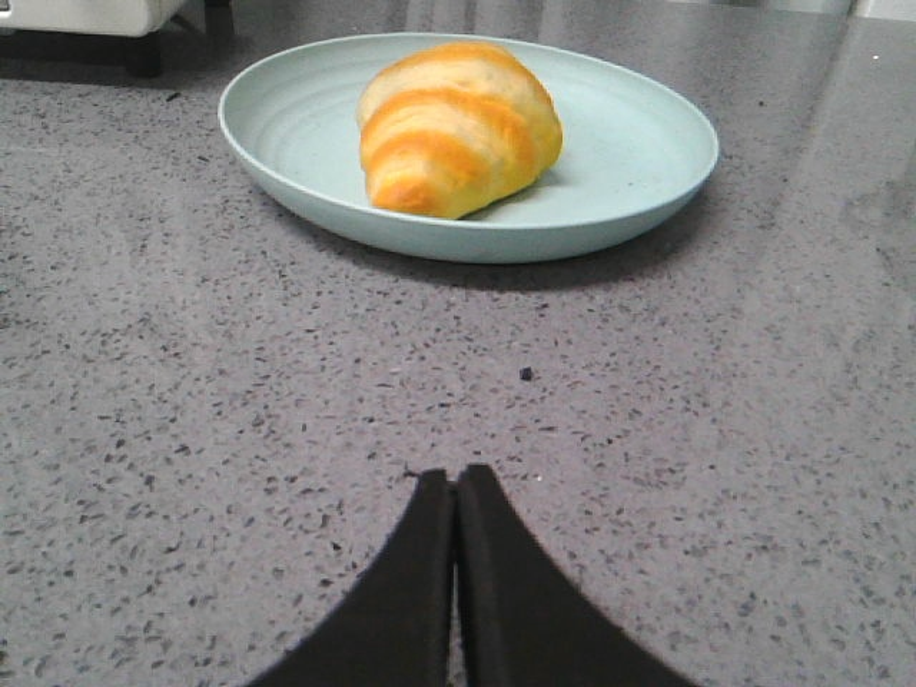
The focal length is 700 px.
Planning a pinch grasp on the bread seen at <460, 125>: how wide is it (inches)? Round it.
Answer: Roughly 3 inches.
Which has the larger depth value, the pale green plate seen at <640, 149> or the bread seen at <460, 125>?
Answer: The pale green plate.
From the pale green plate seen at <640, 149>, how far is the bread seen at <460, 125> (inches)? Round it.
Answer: Roughly 4 inches.
